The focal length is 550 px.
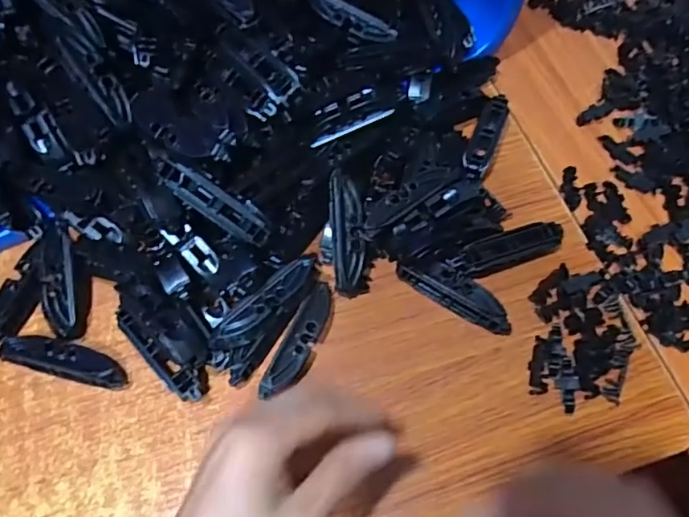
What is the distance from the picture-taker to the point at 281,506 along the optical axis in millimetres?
222

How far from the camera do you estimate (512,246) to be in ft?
1.202

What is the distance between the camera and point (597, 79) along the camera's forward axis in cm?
46.1

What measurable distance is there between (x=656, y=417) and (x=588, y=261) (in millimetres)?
108

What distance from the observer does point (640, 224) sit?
389mm

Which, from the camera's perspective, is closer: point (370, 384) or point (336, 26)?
point (370, 384)

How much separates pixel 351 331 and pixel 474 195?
12.3 cm

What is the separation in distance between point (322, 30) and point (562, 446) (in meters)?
0.328

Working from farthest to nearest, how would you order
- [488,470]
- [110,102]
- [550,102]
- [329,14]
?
[550,102]
[329,14]
[110,102]
[488,470]

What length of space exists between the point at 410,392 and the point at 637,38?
1.222 ft

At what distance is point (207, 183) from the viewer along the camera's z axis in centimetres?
32.9

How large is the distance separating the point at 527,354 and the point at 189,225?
0.227 m

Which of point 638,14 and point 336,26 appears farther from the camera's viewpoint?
point 638,14

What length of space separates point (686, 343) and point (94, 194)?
0.390 meters

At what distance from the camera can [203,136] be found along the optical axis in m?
0.330

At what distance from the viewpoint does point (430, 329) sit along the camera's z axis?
35.3 cm

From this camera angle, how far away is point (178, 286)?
1.097 ft

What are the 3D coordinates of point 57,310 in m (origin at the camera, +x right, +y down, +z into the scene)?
(-0.181, 0.033, 0.346)

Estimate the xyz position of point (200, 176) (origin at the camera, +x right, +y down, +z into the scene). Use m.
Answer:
(-0.085, -0.049, 0.328)

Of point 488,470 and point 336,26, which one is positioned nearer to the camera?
point 488,470

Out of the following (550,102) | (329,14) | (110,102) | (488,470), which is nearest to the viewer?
(488,470)

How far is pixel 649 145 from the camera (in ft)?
1.393

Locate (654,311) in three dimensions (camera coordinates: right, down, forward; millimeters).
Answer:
(203, 35, 357)
